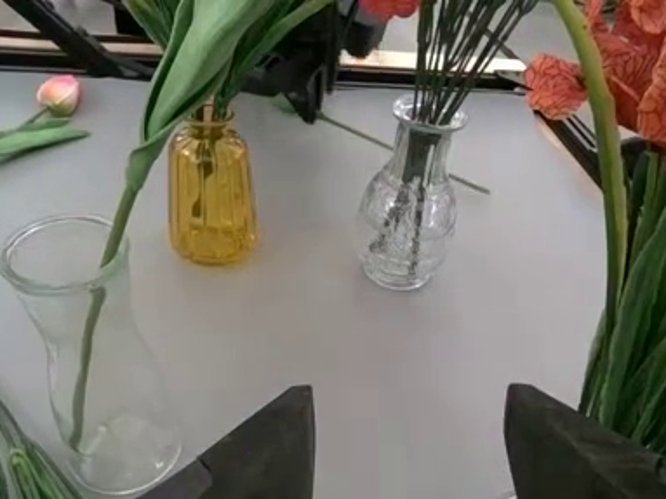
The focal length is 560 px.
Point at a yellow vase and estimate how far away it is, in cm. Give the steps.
Position in the image: (214, 226)
Opposite edges: (169, 191), (250, 182)
Size in the image = sqrt((250 - 169)^2 + (191 - 182)^2) = 81 px
True size ≈ 5.8 cm
Depth = focal length * true size / size in the image = 560 * 5.8 / 81 = 40.1 cm
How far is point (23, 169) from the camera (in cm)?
48.3
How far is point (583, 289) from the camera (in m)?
0.465
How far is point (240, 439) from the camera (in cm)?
8.1
